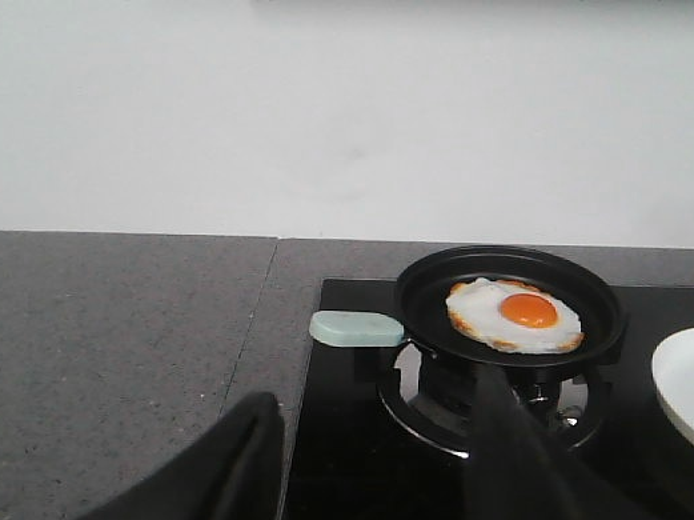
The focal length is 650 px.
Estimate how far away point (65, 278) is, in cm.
66.9
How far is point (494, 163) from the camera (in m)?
0.71
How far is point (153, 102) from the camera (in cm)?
67.7
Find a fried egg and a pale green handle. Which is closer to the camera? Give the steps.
Fried egg: at (506, 314), depth: about 48.1 cm
Pale green handle: at (331, 327), depth: about 39.2 cm
Compare the depths: 39.2 < 48.1
Closer: pale green handle
